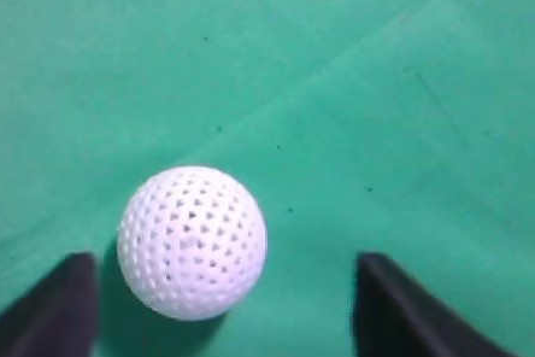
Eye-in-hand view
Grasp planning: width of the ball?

Roughly 0.038 m

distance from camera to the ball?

Roughly 0.141 m

